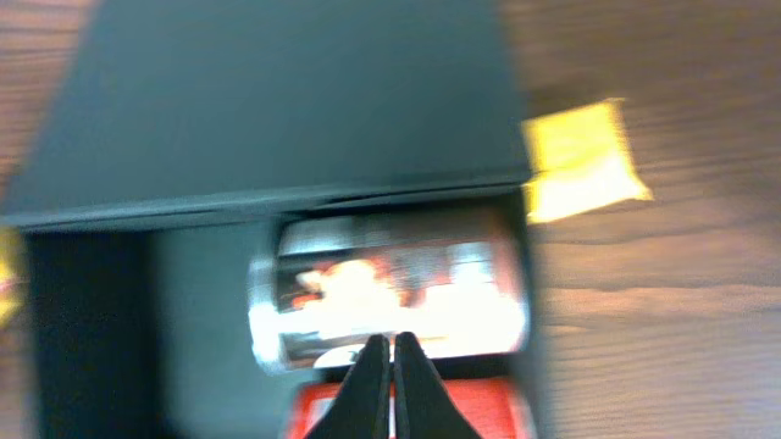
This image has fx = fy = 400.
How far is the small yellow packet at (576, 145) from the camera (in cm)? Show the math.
Real span ≈ 5.0 cm
Endpoints: (569, 110), (590, 209)
Apparent span = √((590 - 569)² + (209 - 110)²) = 101 px
Distance from the camera = focal length · real span / apparent span = 400 · 5.0 / 101 = 19.8 cm
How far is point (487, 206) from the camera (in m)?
0.16
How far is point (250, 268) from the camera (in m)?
0.22
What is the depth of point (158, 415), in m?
0.22
